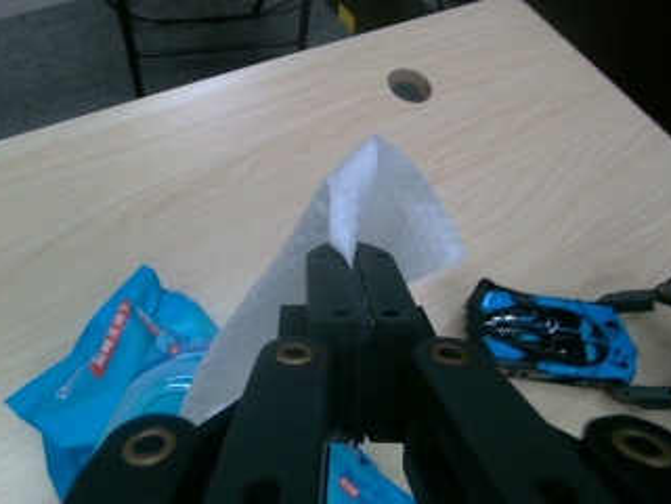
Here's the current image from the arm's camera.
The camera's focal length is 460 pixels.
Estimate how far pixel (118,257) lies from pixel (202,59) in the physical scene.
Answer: About 1158 millimeters
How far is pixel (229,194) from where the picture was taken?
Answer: About 374 millimeters
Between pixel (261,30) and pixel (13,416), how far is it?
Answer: About 1408 millimeters
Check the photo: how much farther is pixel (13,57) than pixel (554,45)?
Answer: About 610 millimeters
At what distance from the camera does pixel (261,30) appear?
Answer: About 1423 millimeters
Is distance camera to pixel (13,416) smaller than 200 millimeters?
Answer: Nope
